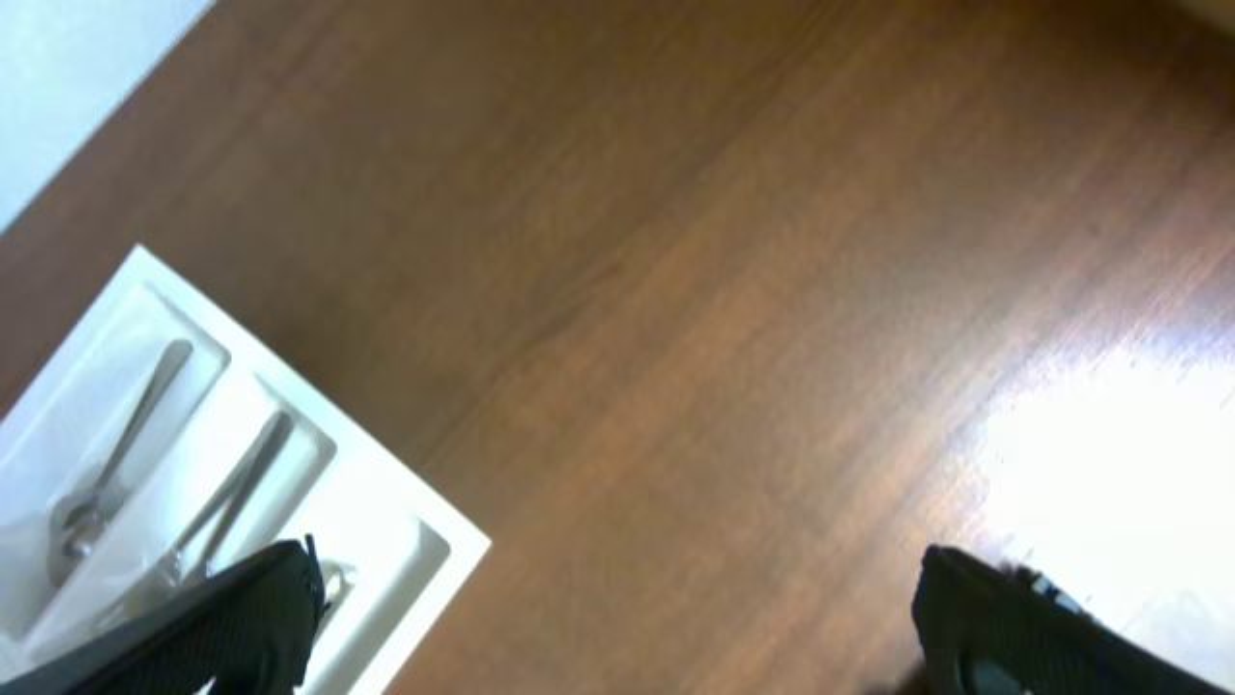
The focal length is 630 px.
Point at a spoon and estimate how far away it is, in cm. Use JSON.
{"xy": [80, 514], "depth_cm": 46.7}
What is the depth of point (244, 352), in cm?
42.9
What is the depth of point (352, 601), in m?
0.43
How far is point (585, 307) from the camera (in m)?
0.44
